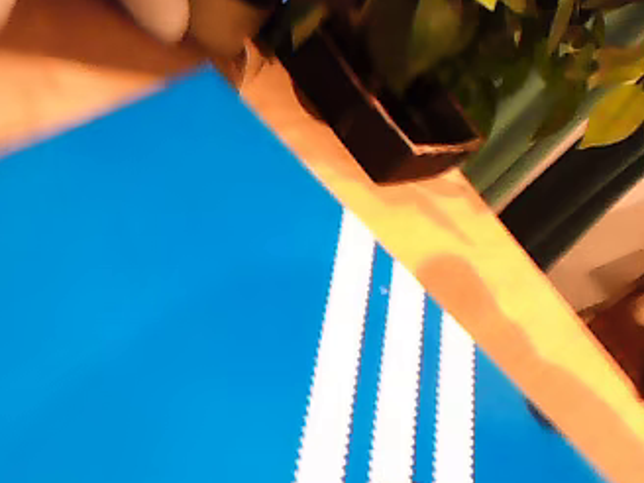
From the viewpoint of this shot, is the spot at x=460, y=460 under 50 centimetres away? Return JSON. -> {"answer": true}
Which lies at the greater depth: the spot at x=209, y=120 or the striped lid at x=118, y=368? Return JSON. -> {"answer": "spot at x=209, y=120"}
What's the z-distance of the spot at x=277, y=112 from the camera? Report lengths in cm. Return JSON. -> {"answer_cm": 62.8}
How far into the scene is the spot at x=521, y=326, counting from the camera? Report lengths in cm. Return JSON. -> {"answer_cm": 64.3}
quick q: the spot at x=446, y=242 under 36 centimetres from the cam? Return JSON. -> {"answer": false}
depth of the spot at x=53, y=352
Report lengths in cm. Return JSON. -> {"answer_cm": 21.8}
